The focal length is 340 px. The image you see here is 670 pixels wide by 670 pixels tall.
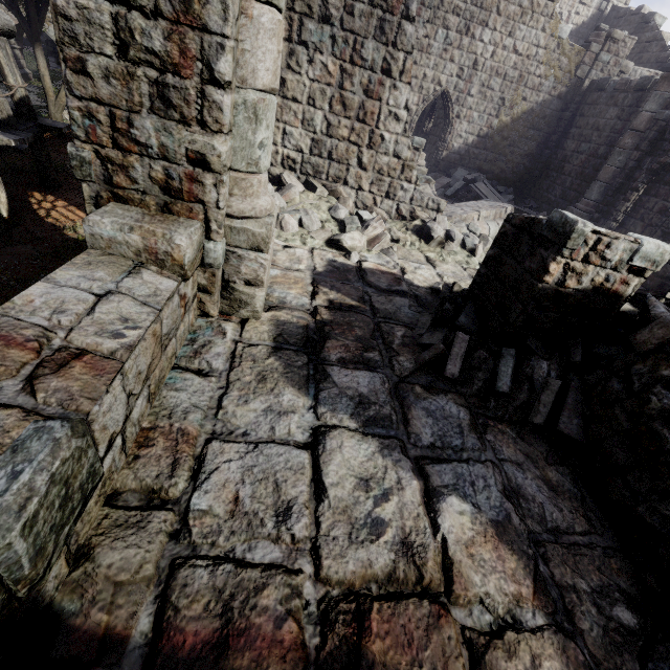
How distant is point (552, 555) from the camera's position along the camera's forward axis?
9.05ft

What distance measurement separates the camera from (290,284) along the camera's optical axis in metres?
5.36

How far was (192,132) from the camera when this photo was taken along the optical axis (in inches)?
117

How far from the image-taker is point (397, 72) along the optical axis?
7.27 m

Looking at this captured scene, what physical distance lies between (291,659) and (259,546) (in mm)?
611

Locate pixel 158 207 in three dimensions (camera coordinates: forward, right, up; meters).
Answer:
(3.31, -1.75, 1.26)

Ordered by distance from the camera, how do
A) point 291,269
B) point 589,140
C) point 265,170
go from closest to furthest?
point 265,170
point 291,269
point 589,140

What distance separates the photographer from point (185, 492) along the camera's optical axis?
8.00ft

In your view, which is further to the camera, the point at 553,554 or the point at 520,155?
the point at 520,155

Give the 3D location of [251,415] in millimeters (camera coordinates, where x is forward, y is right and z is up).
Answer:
(3131, -778, -748)

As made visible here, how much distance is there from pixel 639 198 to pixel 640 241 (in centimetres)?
1290

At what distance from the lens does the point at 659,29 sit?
17.8 metres

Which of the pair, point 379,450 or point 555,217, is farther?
point 555,217

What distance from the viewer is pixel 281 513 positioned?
2.48 metres

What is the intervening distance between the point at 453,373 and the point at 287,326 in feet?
7.28

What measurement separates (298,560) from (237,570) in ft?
1.32

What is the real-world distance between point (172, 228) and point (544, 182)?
20.1 meters

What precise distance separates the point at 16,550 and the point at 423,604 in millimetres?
2287

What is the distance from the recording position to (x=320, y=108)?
758 centimetres

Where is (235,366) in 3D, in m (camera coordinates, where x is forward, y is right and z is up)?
(3.58, -1.07, -0.34)

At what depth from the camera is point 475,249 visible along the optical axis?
28.6 feet

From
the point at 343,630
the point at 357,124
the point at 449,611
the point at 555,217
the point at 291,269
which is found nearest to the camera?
the point at 343,630

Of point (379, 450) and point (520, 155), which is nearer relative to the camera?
point (379, 450)
